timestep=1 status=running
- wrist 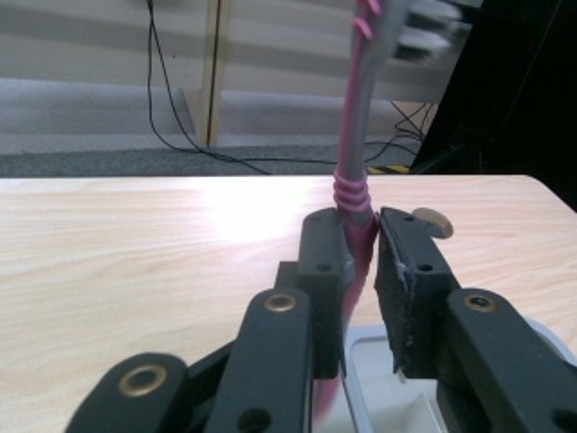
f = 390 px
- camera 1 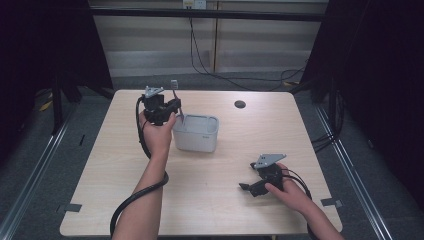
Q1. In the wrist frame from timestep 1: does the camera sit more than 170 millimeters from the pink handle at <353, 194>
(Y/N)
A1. N

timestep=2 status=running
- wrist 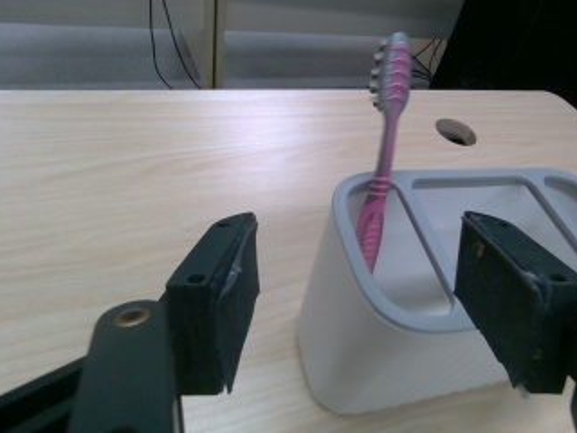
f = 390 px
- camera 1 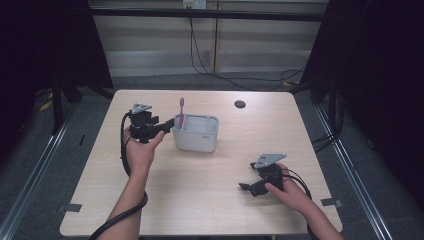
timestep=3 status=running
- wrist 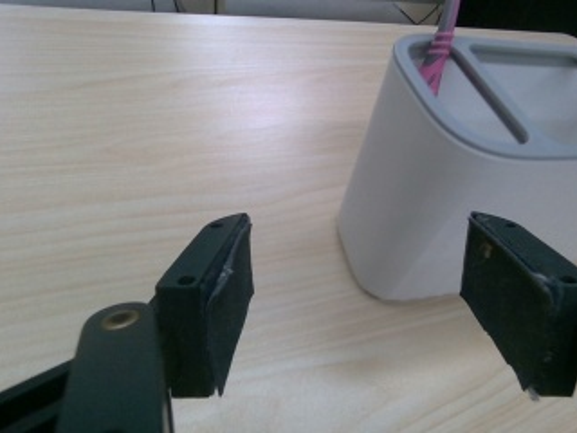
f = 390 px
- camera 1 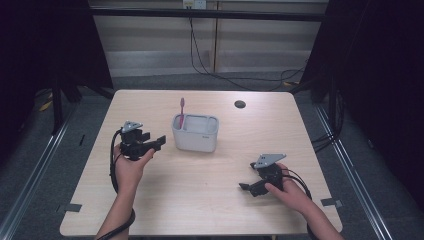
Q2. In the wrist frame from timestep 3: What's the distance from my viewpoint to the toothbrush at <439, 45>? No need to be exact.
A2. The toothbrush at <439, 45> sits 156 millimeters from the camera.

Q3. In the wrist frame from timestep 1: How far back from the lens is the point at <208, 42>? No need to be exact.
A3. From the lens, the point at <208, 42> is about 1312 millimeters away.

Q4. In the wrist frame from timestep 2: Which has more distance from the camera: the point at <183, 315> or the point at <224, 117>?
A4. Of the point at <224, 117> and the point at <183, 315>, the one farther from the camera is the point at <224, 117>.

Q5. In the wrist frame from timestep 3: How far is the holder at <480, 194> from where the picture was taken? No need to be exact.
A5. Measured from the camera, the holder at <480, 194> is 134 millimeters away.

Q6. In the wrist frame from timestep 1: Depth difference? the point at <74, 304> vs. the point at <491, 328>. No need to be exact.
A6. Taking the point at <491, 328> as the reference, the point at <74, 304> is farther away by 213 millimeters.

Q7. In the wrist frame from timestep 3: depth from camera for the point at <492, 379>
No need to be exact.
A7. The point at <492, 379> sits 189 millimeters from the camera.

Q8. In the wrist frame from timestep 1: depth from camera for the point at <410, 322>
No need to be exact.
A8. Looking through the camera, the point at <410, 322> is about 77 millimeters away.

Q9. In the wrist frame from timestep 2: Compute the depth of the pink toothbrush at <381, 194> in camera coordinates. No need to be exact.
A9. In camera coordinates, the pink toothbrush at <381, 194> has a depth of 167 millimeters.

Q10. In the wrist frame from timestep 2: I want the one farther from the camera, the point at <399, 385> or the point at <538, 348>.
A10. Of the point at <399, 385> and the point at <538, 348>, the one farther from the camera is the point at <399, 385>.

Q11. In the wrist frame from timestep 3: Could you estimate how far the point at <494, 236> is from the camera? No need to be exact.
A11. The camera's distance to the point at <494, 236> comes out to 83 millimeters.

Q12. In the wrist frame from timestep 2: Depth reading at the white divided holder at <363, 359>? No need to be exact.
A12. Along the camera's viewing axis, the white divided holder at <363, 359> is 153 millimeters out.

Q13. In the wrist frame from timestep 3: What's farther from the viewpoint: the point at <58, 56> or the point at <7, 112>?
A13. Checking the point at <58, 56> against the point at <7, 112>, the farther from the camera turns out to be the point at <58, 56>.

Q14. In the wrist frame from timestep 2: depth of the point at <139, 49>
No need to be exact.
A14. By my estimate, the point at <139, 49> is 1529 millimeters from the camera.

